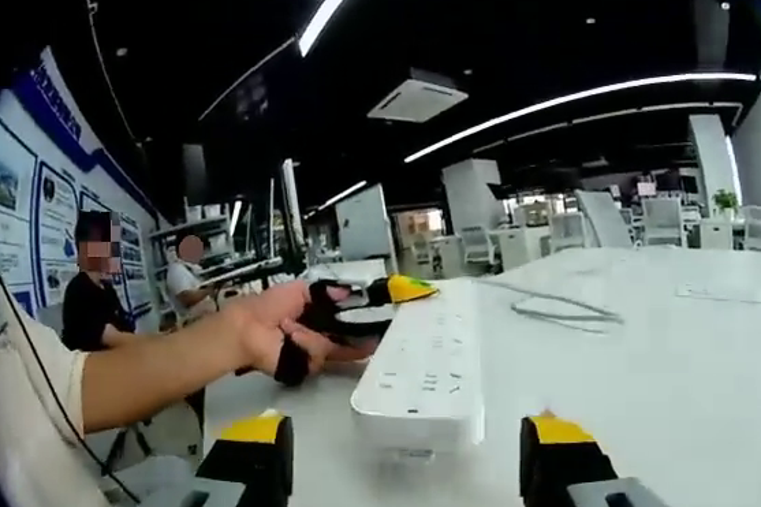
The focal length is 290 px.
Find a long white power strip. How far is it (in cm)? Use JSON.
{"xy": [417, 395], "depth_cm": 11.2}
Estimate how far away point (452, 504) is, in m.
0.116
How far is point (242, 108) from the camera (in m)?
0.747
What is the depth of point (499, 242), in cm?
364.9
